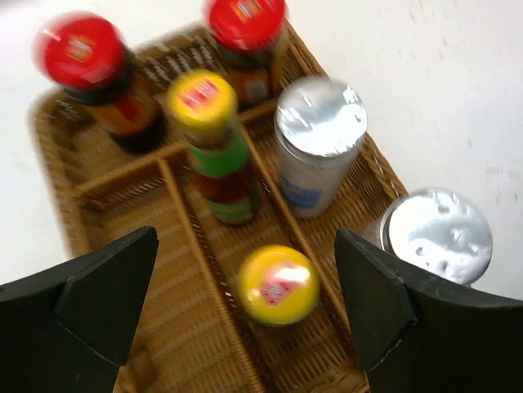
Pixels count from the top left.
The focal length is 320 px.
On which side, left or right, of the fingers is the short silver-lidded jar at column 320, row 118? Right.
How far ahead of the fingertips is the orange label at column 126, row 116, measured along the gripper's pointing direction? 17cm.
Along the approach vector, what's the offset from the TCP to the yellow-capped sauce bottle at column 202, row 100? 6cm.
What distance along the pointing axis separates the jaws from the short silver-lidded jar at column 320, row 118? 9cm.
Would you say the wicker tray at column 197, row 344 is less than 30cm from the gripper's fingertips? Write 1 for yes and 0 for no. 1
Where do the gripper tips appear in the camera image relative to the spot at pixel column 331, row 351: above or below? Above.
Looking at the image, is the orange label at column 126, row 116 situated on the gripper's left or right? Left.
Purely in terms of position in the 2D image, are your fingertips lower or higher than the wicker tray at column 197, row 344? Higher.
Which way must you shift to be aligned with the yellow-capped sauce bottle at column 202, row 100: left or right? Left.
